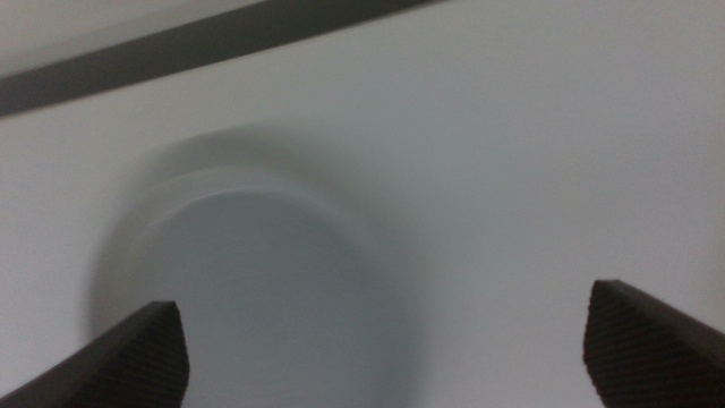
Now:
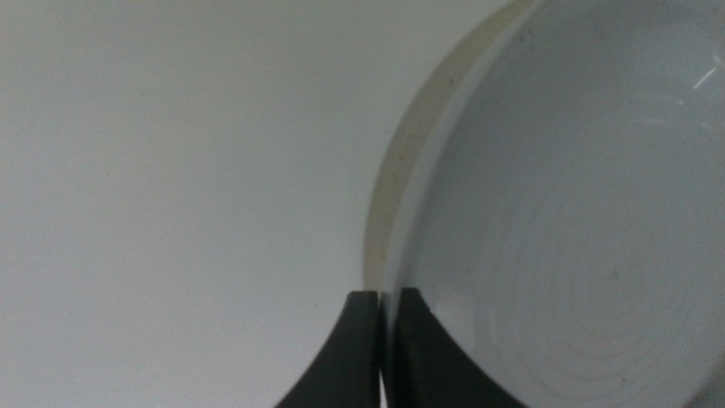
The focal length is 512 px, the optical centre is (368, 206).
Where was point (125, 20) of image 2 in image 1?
[626, 221]
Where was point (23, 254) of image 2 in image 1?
[543, 351]
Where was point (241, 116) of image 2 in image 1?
[692, 283]
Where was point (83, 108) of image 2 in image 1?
[594, 269]
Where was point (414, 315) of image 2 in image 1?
on the gripper
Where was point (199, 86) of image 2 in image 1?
[667, 262]
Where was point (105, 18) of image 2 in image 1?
[615, 219]
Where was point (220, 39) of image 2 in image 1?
[684, 234]
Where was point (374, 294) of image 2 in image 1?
on the gripper
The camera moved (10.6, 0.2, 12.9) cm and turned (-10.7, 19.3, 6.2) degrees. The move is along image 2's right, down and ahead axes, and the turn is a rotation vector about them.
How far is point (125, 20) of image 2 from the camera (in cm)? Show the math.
Match in image 1: (626, 221)
Lens distortion: small
With the camera's turn undone = (626, 221) rotated by (10.7, -19.3, -6.2) degrees = (432, 110)
Shift in x = 432 - 125 = 307 px
Pixels from centre = 432 - 368 = 64 px
Depth = (focal length × move right - pixels from centre × move ahead) / shift = (512 × 10.6 - 64 × 12.9) / 307 = (5427.2 - 825.6) / 307 = 4601.6 / 307 = 15.0 cm
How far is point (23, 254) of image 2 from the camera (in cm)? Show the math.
Match in image 1: (543, 351)
Lens distortion: small
With the camera's turn undone = (543, 351) rotated by (10.7, -19.3, -6.2) degrees = (370, 237)
Shift in x = 370 - 23 = 347 px
Pixels from centre = 370 - 368 = 2 px
Depth = (focal length × move right - pixels from centre × move ahead) / shift = (512 × 10.6 - 2 × 12.9) / 347 = (5427.2 - 25.8) / 347 = 5401.4 / 347 = 15.6 cm
